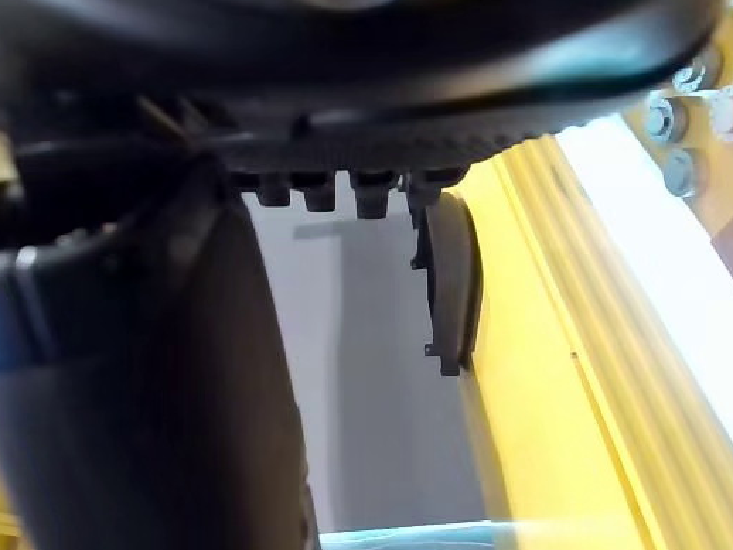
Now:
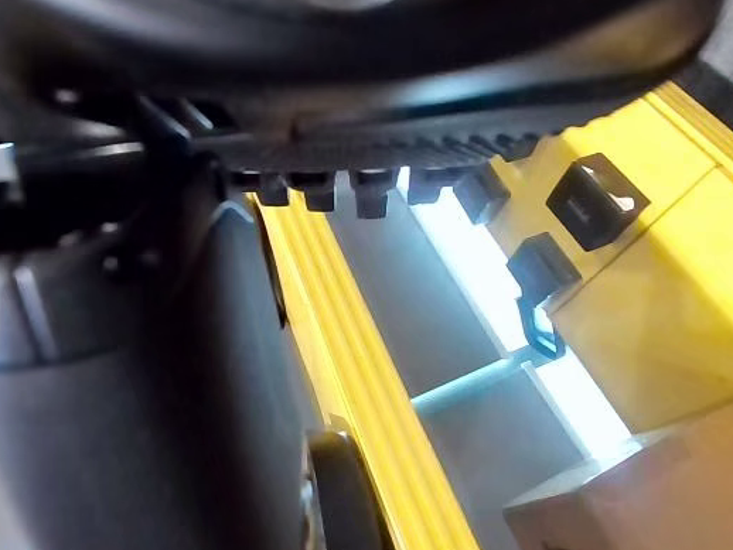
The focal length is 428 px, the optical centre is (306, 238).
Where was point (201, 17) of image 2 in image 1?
moved
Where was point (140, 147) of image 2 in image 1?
moved
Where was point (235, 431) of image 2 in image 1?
on the gripper
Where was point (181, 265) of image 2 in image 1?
on the gripper
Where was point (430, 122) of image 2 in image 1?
on the gripper
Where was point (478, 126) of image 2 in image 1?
on the gripper
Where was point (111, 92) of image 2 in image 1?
on the gripper
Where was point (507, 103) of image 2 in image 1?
on the gripper
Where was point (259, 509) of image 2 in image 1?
on the gripper
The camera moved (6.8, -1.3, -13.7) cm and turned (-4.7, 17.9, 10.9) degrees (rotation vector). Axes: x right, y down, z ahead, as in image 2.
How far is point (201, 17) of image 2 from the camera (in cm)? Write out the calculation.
Same point in image 1: it moved, so can't triangulate
Estimated depth ≈ 4.3 cm
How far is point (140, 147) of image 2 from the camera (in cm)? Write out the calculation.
Same point in image 1: it moved, so can't triangulate
Estimated depth ≈ 5.3 cm
